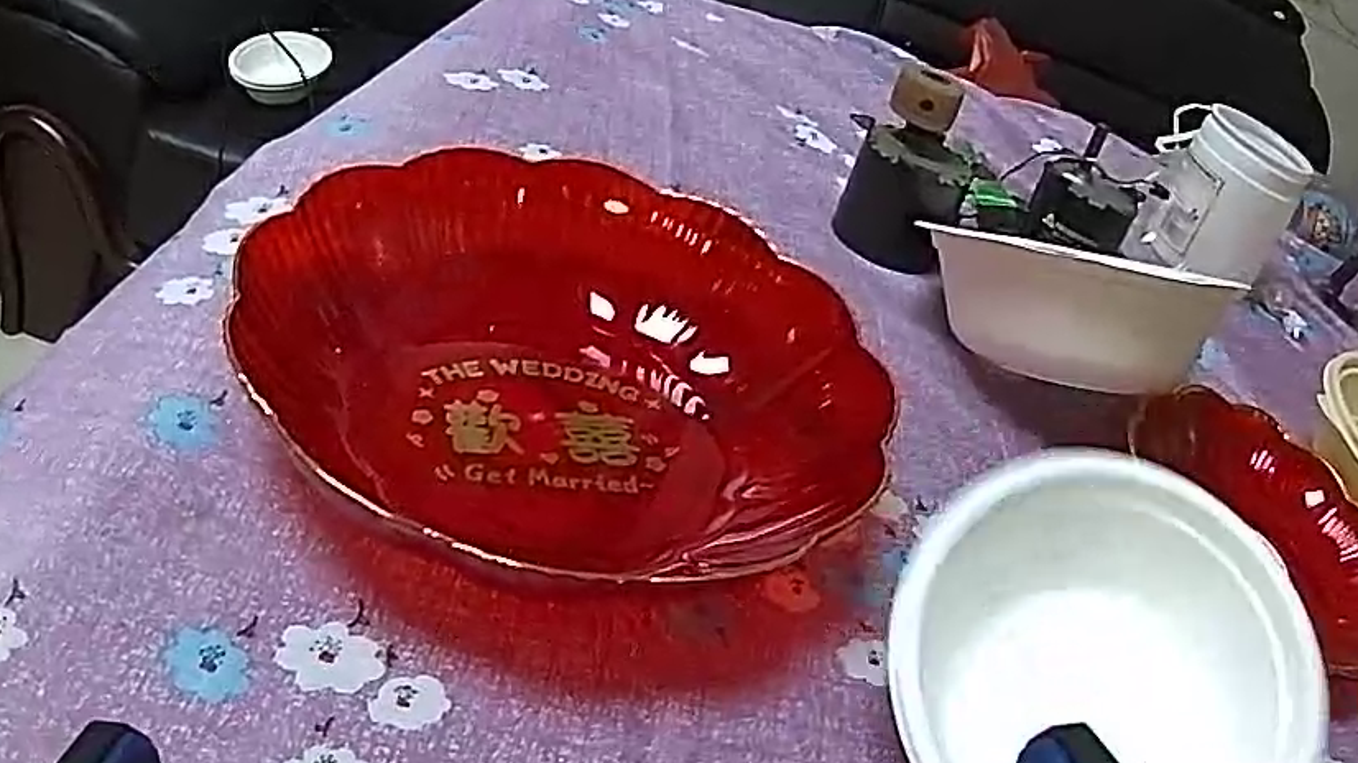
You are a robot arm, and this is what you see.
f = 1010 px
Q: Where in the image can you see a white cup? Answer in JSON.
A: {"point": [1227, 183]}
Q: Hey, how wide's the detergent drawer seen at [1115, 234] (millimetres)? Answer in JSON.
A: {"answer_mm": null}
